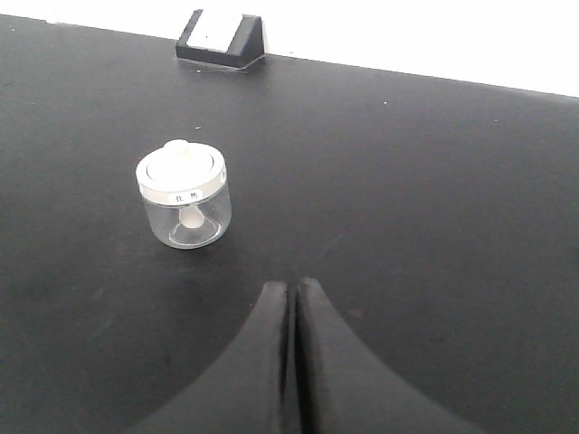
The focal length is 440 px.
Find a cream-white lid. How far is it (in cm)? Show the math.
Pixel: (184, 172)
Edges: (138, 180), (224, 163)
Size in the image = √((224 − 138)² + (180 − 163)²) = 88 px
Actual size ≈ 7.7 cm
Distance from the camera = focal length × actual size ÷ size in the image = 440 × 7.7 ÷ 88 = 38.5 cm
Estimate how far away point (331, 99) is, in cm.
70.2
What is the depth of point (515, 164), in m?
0.55
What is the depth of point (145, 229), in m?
0.47
